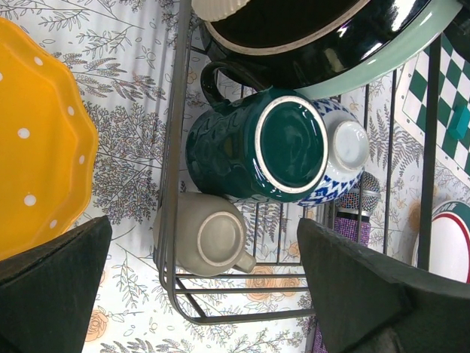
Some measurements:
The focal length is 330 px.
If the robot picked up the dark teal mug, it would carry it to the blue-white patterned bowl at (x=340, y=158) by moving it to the right in the frame.
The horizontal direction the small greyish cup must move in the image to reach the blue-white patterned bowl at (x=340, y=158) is right.
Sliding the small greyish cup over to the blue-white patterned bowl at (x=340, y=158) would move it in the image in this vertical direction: up.
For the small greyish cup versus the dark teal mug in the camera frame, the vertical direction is down.
